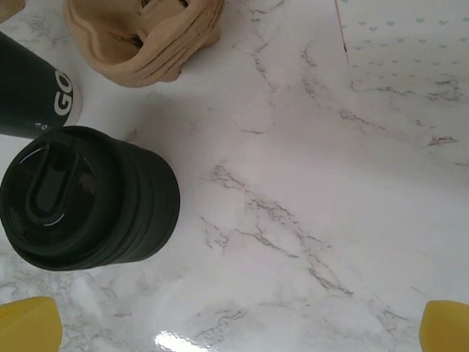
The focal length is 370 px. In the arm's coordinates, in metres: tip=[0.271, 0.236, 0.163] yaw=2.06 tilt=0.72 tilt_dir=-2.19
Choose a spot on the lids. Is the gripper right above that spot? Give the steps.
Lids: at (79, 200)
Where the gripper would land: (328, 277)
Error right in the picture: about -0.126 m
Error up in the picture: about 0.044 m
Picture right, in the arm's axes = (cos(yaw), sin(yaw)) = (cos(2.06), sin(2.06)) = (-0.470, 0.883)
Picture up, in the arm's axes = (-sin(yaw), cos(yaw)) = (-0.883, -0.470)
Move = error right * picture right + error up * picture up = -0.126 * (-0.470, 0.883) + 0.044 * (-0.883, -0.470) = (0.020, -0.132) m
Target = tip + move = (0.271, 0.236) + (0.020, -0.132) = (0.291, 0.104) m
Length of the move = sqrt(0.020^2 + (-0.132)^2) = 0.134 m
Lined up (within 0.02 m)? 0.134 >= 0.02, so no
